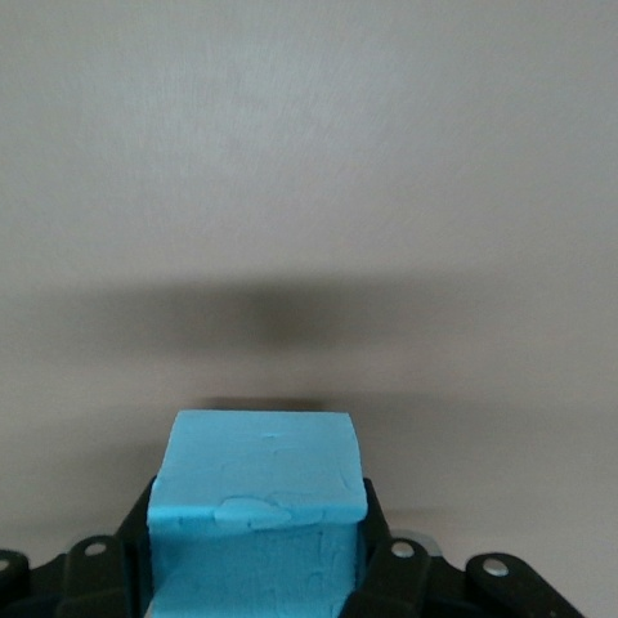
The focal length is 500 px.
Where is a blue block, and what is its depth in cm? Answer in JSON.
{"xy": [258, 507], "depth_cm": 12.3}
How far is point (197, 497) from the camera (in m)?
0.13
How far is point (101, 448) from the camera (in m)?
0.21
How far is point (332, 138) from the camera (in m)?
0.19
